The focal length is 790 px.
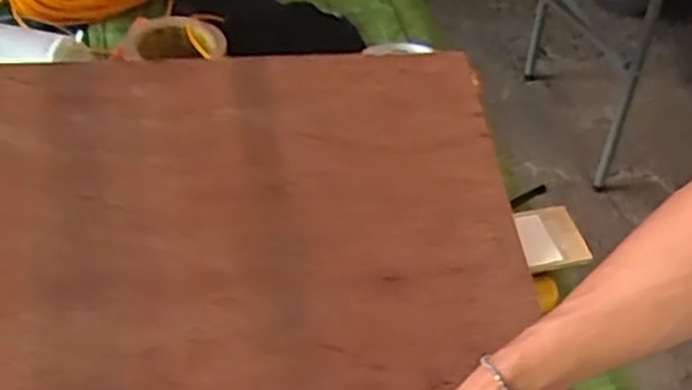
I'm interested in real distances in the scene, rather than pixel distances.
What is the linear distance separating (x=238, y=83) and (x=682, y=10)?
202.9cm

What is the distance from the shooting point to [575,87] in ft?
7.25

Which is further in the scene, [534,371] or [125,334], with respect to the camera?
[125,334]

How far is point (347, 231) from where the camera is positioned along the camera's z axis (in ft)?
2.12

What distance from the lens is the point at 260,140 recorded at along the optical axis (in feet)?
2.23

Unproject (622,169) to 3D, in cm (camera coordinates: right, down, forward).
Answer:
(72.6, -6.7, 200.4)

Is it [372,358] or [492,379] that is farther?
[372,358]

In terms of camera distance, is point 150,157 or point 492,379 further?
point 150,157

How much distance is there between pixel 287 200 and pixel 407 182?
103mm

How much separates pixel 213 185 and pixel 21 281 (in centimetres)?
15.1

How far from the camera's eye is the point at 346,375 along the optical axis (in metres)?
0.59

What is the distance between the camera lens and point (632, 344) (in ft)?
1.45

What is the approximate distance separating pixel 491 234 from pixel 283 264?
18.1 cm

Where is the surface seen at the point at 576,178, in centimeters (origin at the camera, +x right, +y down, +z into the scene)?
(59.1, -4.3, 196.9)

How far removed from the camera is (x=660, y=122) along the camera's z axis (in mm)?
2108

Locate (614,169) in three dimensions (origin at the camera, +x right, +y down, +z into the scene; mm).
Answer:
(703, -67, 2003)

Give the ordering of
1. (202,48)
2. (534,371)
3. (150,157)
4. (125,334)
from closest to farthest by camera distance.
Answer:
(534,371) < (125,334) < (150,157) < (202,48)

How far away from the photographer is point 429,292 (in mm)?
636

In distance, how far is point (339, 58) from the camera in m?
0.73

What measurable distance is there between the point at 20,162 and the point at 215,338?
20.0 centimetres

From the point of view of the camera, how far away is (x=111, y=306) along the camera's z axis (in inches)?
23.45

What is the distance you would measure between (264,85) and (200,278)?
0.605ft

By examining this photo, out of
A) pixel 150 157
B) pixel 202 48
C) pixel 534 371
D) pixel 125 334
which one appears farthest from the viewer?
pixel 202 48
